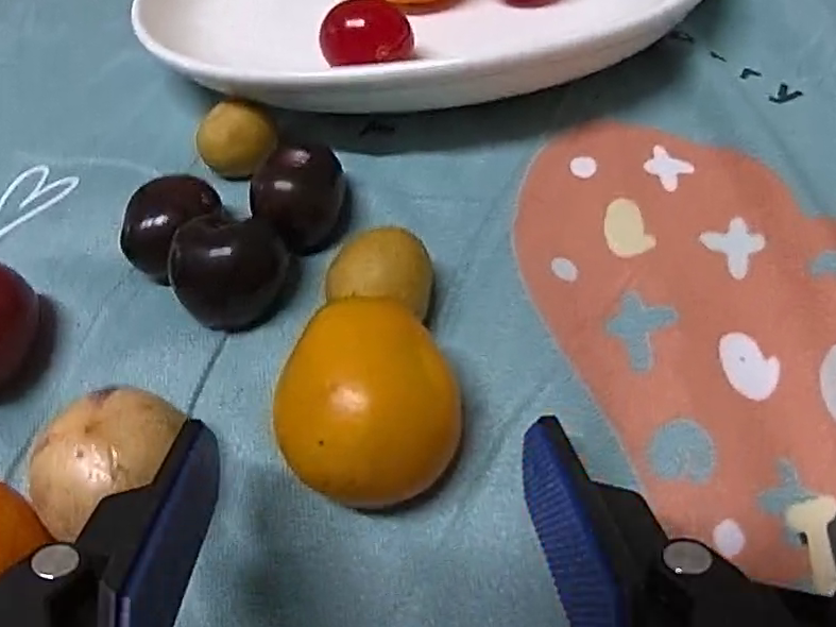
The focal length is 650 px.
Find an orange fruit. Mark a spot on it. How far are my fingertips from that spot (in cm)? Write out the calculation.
Where the fingertips would meet: pixel (381, 446), depth ≈ 12.9 cm
Orange fruit: pixel (369, 395), depth ≈ 11.8 cm
Ahead = object depth - fingertip depth = 11.8 - 12.9 = -1.1 cm
Right of the fingertips ≈ -0.2 cm
Down from the fingertips ≈ -1.3 cm
Distance = sqrt(ahead^2 + right^2 + down^2) = sqrt((-1.1)^2 + (-0.2)^2 + (-1.3)^2) = 1.7 cm
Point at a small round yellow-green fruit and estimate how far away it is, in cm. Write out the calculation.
Location: (386, 260)
Edges: (335, 258), (433, 279)
Apparent span = sqrt((433 - 335)^2 + (279 - 258)^2) = 100 px
Actual span ≈ 2.3 cm
Distance from the camera = focal length * actual span / apparent span = 650 * 2.3 / 100 = 14.9 cm
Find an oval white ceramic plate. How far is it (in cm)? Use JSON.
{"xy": [233, 6], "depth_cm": 28.9}
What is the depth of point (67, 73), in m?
0.30
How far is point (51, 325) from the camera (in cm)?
18.5
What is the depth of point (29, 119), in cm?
27.6
